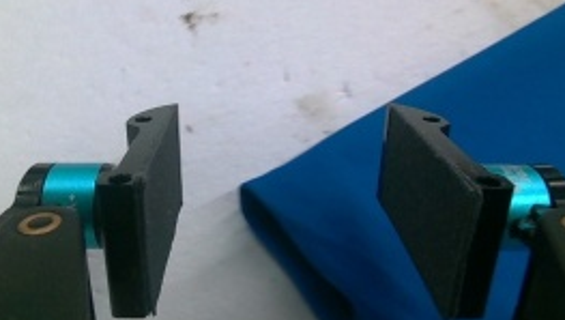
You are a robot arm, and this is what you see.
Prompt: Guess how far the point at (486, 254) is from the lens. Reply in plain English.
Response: It's about 7.8cm away.

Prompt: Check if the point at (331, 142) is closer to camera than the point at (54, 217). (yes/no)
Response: no

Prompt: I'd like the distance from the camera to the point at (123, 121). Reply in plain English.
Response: It's about 13.2cm away.

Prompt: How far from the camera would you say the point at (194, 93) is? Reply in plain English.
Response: About 14.3cm.

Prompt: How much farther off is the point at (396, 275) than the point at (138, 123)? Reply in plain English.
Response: It's 2.5cm farther away.

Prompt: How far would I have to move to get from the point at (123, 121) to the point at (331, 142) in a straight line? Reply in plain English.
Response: They're about 6.3cm apart.

